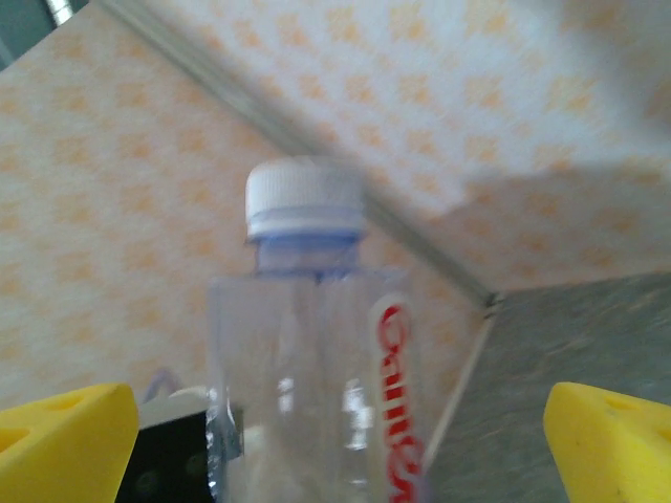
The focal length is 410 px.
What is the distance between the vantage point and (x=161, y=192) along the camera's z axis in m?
0.693

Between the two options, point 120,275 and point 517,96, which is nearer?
point 517,96

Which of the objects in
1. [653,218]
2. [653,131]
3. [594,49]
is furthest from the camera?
[653,218]

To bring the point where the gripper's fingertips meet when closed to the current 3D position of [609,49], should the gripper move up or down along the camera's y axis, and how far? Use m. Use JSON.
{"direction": "up", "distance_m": 0.220}

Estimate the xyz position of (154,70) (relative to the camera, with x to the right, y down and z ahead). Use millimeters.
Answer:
(-329, -315, 722)

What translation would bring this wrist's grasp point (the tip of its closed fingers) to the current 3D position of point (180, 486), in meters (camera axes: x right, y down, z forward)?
(-0.062, 0.058, 0.064)

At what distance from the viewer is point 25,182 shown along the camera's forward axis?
630 millimetres

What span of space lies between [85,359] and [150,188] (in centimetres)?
28.8

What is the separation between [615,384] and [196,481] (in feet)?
1.725

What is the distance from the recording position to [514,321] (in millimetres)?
729

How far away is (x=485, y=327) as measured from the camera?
31.08 inches

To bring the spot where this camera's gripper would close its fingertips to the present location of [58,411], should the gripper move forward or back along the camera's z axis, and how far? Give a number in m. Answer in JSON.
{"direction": "back", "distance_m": 0.017}

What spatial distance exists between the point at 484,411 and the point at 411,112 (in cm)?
47.7

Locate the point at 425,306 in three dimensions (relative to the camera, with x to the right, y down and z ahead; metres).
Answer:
(0.175, 0.120, 0.838)

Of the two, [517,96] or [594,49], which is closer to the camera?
[594,49]

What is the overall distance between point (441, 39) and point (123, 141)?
0.534 metres

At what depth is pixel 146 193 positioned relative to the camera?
2.247ft

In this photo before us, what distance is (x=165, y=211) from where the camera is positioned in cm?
69.0

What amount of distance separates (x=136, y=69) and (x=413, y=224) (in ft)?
1.899

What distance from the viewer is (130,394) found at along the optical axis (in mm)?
92

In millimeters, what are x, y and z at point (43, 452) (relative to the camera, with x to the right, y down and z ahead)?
(-48, 33, 66)

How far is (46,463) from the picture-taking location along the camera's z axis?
0.067 metres

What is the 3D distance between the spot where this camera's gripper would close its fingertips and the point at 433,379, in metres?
0.779

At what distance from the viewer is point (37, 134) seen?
64.6 centimetres

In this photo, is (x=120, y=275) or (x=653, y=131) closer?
(x=653, y=131)

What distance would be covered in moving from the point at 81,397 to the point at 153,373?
63.4 cm

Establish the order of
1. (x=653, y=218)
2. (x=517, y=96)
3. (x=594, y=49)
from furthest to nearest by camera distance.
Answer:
1. (x=653, y=218)
2. (x=517, y=96)
3. (x=594, y=49)
